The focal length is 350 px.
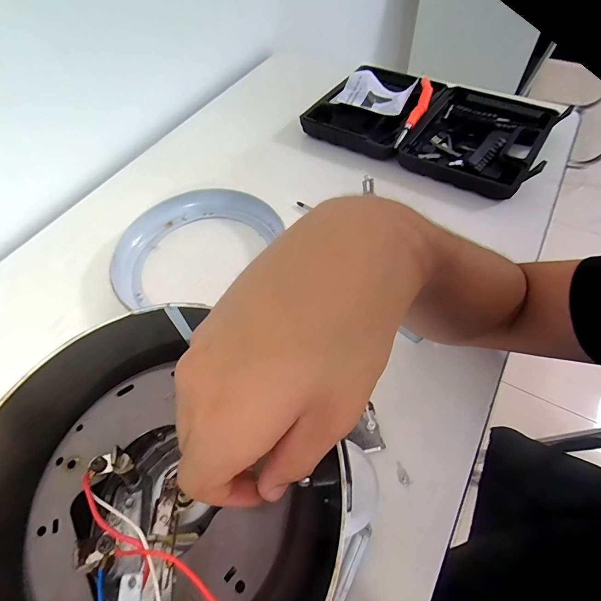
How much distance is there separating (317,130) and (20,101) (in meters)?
0.755

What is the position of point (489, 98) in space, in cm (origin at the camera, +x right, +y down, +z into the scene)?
(27.8, -29.7, 51.9)

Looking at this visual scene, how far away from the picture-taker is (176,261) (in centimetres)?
45.1

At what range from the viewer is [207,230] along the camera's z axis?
0.473 m

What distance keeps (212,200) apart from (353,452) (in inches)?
14.04

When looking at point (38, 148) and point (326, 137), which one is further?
point (38, 148)

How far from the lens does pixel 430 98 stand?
0.531 m

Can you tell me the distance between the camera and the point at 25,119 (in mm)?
842

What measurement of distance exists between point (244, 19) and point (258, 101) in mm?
241

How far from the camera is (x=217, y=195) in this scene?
46.9 cm

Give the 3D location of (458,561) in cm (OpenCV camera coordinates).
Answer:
(21.4, 35.5, 48.1)

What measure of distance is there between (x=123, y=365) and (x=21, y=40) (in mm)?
878

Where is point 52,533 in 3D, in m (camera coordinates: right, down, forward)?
(-0.138, 0.129, 0.197)

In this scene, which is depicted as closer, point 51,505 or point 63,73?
point 51,505

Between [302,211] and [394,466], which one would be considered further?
[302,211]

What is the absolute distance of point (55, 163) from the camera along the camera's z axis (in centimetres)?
91.6

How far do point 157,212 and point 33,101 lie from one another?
660 millimetres

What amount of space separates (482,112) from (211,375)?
0.553 metres

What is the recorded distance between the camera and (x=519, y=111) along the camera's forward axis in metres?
0.519

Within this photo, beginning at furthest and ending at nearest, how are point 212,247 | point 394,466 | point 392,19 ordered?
1. point 392,19
2. point 212,247
3. point 394,466

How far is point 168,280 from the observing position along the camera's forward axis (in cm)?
43.7

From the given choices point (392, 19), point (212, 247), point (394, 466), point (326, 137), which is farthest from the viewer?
point (392, 19)

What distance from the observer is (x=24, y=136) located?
0.859 metres
